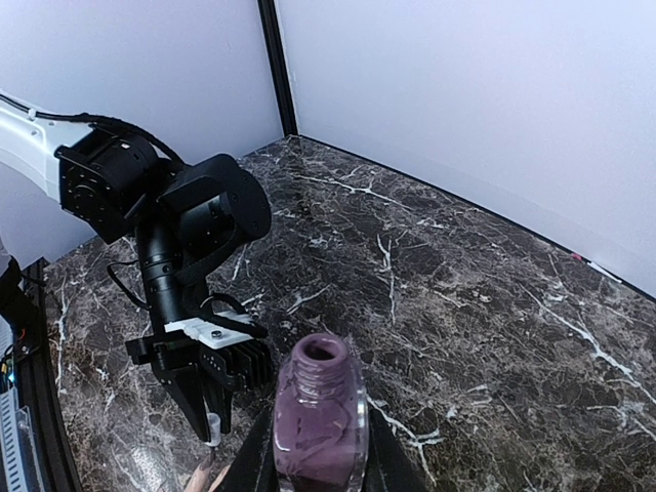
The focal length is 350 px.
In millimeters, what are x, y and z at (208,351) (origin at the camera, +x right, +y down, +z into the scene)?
(-71, 67, 213)

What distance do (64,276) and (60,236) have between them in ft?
0.48

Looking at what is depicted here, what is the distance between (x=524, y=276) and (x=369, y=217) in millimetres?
266

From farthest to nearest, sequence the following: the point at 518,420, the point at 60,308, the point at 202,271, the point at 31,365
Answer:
the point at 60,308, the point at 31,365, the point at 518,420, the point at 202,271

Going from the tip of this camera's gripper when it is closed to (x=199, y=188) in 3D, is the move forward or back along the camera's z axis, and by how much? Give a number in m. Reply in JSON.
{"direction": "forward", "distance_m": 0.144}

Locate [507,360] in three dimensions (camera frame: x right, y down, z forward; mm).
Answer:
(215, 128, 345)

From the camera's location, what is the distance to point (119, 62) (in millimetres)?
595

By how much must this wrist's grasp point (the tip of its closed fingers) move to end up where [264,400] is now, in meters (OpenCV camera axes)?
(-0.059, 0.115, 0.262)

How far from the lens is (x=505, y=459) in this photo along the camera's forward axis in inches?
10.34

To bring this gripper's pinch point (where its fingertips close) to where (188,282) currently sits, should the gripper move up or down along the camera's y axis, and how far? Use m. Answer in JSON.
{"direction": "up", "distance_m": 0.024}

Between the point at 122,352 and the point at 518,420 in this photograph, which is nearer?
the point at 518,420

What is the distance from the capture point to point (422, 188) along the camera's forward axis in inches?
24.70

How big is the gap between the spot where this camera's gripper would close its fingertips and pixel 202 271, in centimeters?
19.5

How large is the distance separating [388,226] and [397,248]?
58 millimetres

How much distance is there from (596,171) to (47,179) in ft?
2.10

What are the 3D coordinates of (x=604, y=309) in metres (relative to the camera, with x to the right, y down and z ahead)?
(0.387, 0.084, 0.361)

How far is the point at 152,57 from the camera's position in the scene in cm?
63.8

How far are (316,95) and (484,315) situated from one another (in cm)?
64.3

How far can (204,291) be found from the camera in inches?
11.14

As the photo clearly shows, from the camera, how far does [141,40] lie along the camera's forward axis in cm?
60.3

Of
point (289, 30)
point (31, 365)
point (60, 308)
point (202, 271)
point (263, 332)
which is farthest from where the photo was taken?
point (289, 30)

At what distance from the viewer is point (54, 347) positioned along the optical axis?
0.44 meters

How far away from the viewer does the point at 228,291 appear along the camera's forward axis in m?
0.49

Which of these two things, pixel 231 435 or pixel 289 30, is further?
pixel 289 30

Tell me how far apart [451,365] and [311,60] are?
27.99 inches

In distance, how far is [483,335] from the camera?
37.7 centimetres

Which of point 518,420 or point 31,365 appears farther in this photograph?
point 31,365
